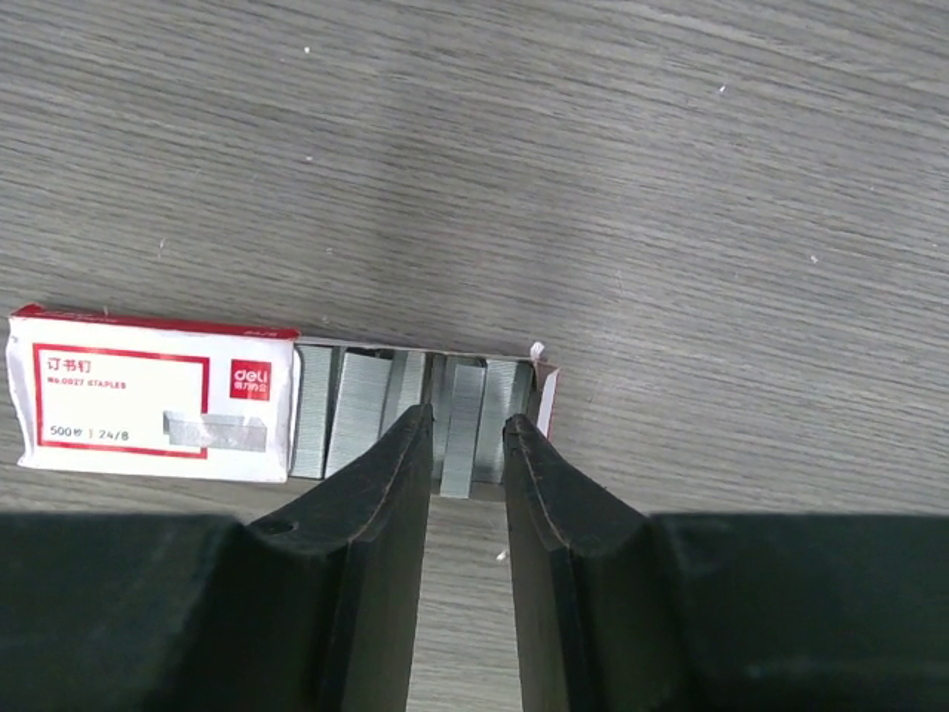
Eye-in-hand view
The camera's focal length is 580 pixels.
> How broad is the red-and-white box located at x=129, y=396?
0.040 m
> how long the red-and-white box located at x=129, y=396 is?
0.068 m
